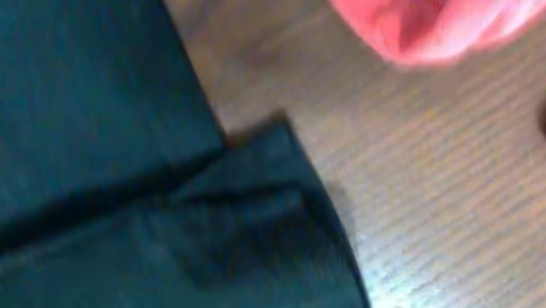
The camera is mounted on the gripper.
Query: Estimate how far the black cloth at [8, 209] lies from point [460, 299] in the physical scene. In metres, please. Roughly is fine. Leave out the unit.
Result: 0.16
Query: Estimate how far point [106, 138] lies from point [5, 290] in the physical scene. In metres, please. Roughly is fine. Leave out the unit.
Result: 0.06
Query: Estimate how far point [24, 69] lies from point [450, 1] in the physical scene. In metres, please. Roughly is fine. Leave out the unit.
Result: 0.13
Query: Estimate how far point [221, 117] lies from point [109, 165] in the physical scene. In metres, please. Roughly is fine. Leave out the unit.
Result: 0.04
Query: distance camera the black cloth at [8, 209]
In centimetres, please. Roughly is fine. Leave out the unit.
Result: 16
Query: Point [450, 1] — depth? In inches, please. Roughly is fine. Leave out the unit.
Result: 5
